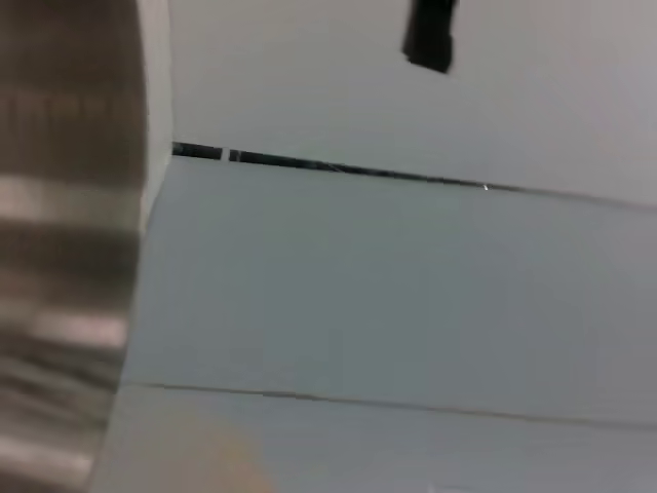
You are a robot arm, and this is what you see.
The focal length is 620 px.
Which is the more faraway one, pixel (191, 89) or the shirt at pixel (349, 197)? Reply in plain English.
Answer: I can't spot any shirt.
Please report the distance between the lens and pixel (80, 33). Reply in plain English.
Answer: Approximately 23.8 cm.
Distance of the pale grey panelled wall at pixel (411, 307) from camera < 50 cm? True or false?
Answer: False
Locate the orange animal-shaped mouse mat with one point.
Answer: I don't see an orange animal-shaped mouse mat.
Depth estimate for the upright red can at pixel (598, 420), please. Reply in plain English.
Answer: This photo doesn't show any upright red can.
